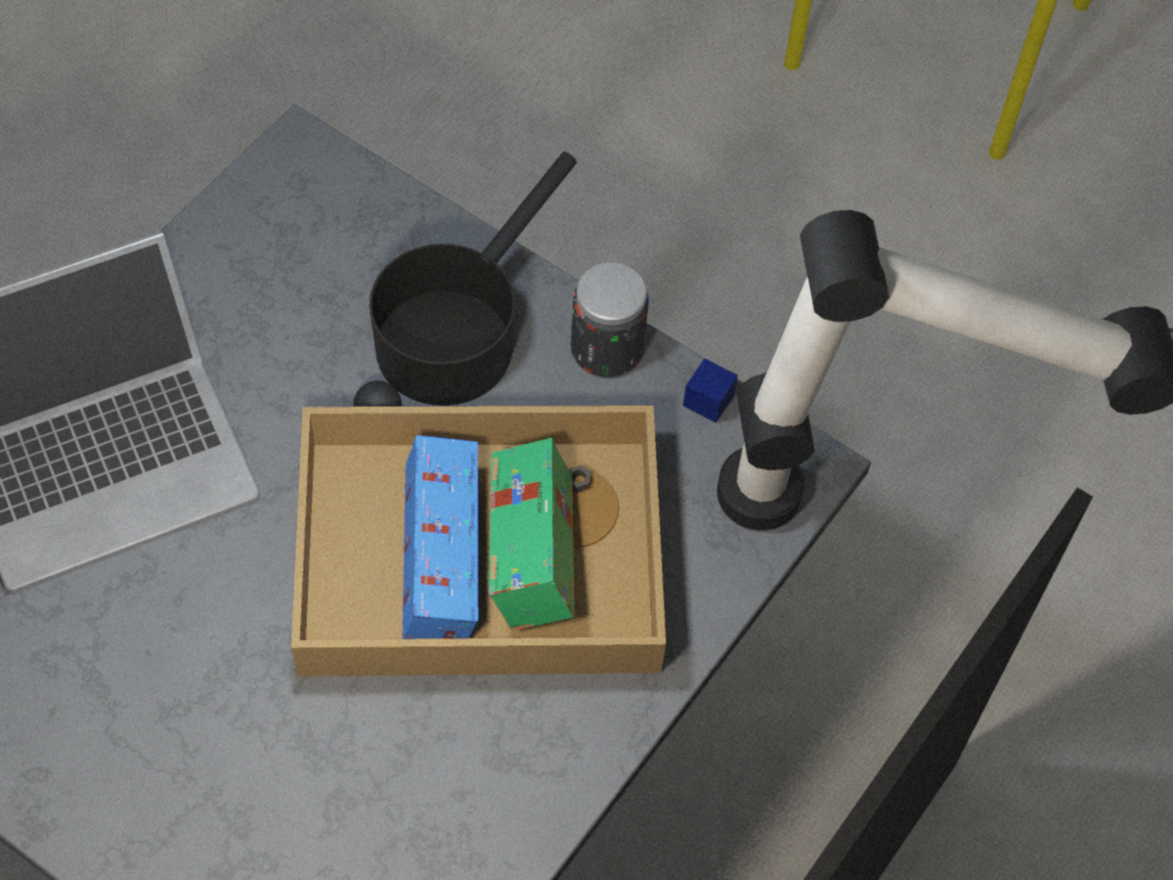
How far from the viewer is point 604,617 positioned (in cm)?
233.1

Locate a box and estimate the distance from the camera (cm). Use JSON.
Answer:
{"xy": [440, 540], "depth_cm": 228.9}

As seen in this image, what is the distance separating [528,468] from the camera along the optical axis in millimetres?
2325

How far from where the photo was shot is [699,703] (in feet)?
9.67

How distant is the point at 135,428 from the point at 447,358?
375 mm

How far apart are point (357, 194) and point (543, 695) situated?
72.0 centimetres

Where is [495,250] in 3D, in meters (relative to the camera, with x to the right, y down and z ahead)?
(-0.108, -0.224, 2.467)

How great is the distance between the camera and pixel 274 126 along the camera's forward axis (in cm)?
267.0

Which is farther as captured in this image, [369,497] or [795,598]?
[795,598]

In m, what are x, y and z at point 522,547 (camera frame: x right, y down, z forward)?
(-0.069, 0.116, 2.252)

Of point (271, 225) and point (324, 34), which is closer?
point (271, 225)

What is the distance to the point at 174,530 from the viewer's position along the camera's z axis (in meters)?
2.36

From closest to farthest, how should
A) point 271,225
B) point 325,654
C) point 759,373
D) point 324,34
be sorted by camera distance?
point 325,654 < point 271,225 < point 759,373 < point 324,34

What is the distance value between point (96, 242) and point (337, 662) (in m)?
1.30

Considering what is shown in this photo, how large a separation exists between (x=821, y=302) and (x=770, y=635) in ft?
3.53

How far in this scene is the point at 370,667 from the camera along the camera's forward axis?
89.30 inches

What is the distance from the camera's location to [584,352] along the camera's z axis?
2.46 m

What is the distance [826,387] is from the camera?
322.4 cm

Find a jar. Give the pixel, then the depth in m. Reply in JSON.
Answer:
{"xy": [609, 319], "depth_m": 2.390}
